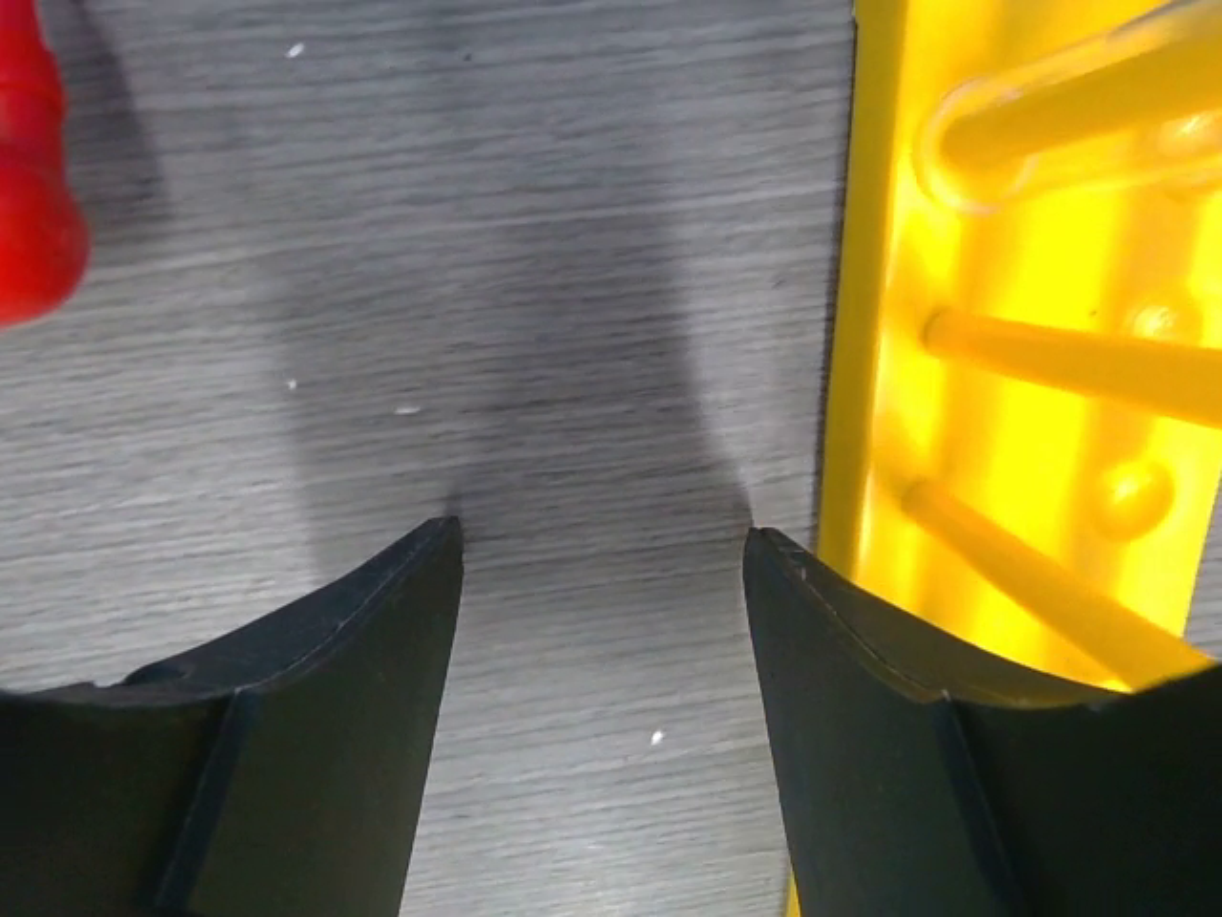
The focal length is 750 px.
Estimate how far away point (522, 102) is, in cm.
13.1
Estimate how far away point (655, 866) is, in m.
0.178
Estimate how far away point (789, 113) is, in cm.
13.5
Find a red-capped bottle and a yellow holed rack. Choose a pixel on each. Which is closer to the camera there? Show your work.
Red-capped bottle: pixel (44, 234), depth: about 10.1 cm
Yellow holed rack: pixel (1024, 440), depth: about 13.7 cm
Compare the depths: 10.1 < 13.7
Closer to the camera: red-capped bottle
